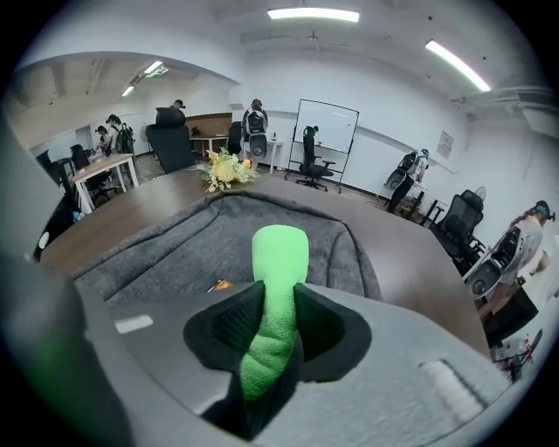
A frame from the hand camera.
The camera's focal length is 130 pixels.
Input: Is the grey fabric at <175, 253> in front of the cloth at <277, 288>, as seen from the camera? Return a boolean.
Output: False
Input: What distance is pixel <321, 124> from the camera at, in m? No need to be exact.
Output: Maybe 2.24 metres.
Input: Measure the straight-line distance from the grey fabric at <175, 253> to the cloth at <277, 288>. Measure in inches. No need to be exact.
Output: It's about 6 inches.
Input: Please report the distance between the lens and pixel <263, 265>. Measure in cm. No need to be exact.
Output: It's roughly 11 centimetres from the lens.
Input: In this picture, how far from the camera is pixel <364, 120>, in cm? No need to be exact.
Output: About 206 centimetres.
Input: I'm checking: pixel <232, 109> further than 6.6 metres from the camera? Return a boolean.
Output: False
